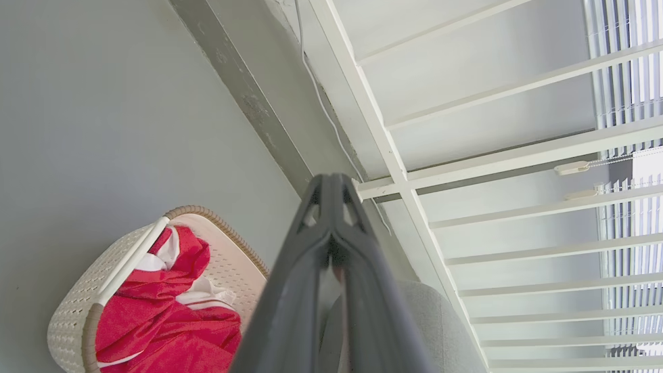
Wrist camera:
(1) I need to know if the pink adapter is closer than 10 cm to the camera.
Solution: I can't tell, because I don't see any pink adapter.
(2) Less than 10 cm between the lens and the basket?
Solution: No
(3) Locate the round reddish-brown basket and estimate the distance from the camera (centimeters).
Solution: I can't tell, because I don't see any round reddish-brown basket.
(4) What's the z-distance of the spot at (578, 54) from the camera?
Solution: Approx. 83.0 cm
